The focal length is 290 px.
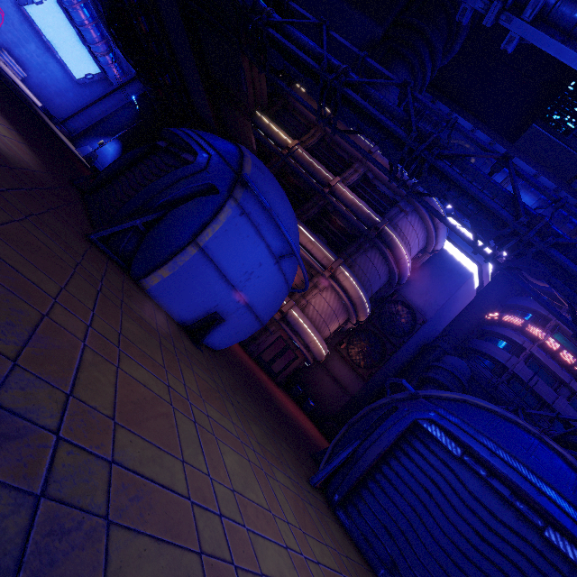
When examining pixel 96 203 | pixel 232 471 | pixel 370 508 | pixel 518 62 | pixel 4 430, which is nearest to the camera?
pixel 4 430

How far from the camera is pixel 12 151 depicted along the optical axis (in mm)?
6207

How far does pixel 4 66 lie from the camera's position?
2353 centimetres

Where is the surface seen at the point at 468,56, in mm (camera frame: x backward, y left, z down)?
(-46062, -28717, -37066)

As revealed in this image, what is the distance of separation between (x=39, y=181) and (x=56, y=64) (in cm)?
3654

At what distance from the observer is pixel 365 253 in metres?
21.9

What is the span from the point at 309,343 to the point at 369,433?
12.4 m

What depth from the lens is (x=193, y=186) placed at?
7.15 metres

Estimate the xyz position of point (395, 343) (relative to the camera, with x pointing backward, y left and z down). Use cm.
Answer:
(-2702, -1000, 511)

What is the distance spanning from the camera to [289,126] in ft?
84.8

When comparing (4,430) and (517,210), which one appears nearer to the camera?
(4,430)

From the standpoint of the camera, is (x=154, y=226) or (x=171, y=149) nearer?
(x=154, y=226)

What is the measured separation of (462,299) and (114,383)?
34.3 m

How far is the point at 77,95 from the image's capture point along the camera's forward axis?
3291cm

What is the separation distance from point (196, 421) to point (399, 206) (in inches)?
898

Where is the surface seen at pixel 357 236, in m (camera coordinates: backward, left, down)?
(-22.36, -5.35, -4.02)

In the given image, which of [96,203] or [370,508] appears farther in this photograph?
[96,203]

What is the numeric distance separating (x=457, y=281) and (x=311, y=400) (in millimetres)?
19049

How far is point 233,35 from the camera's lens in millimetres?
15609

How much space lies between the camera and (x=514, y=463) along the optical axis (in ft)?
19.6

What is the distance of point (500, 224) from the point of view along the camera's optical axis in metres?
11.5

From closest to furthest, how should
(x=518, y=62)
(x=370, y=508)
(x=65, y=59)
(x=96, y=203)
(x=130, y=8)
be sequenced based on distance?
(x=370, y=508) < (x=96, y=203) < (x=130, y=8) < (x=65, y=59) < (x=518, y=62)

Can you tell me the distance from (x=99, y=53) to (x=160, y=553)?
134 ft
